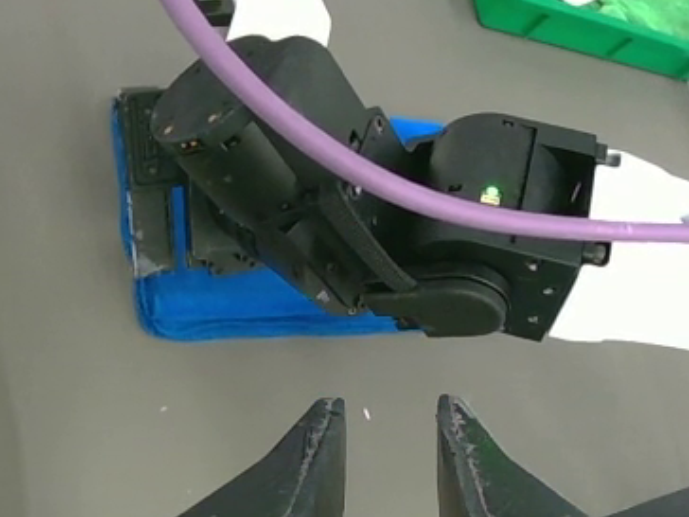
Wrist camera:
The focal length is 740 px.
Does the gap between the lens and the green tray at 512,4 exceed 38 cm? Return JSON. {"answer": true}
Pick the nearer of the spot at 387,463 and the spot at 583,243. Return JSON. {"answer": "spot at 583,243"}
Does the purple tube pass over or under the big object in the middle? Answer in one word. Over
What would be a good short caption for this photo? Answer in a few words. Black robot arm on blue fabric
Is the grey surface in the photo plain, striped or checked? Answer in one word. Plain
